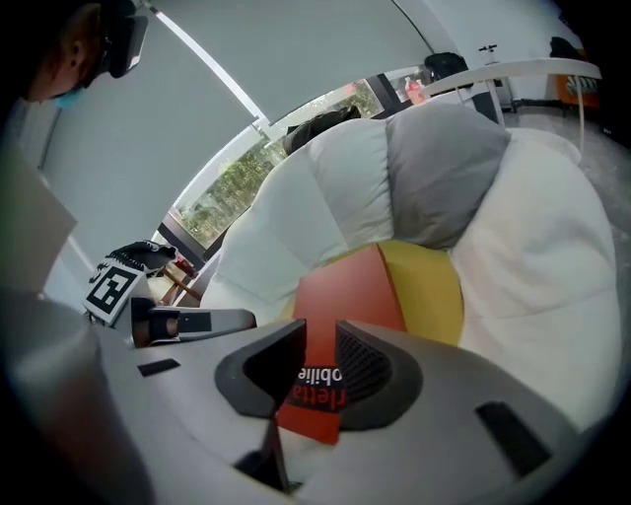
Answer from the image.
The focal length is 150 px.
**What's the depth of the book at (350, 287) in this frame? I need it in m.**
around 0.209 m

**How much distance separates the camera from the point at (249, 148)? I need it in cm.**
around 75.0 cm

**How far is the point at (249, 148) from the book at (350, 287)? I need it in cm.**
around 97.3 cm

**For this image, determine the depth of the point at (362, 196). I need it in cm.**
around 32.9 cm

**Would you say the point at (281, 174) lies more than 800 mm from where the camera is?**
no

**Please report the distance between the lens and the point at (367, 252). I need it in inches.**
around 9.1 in

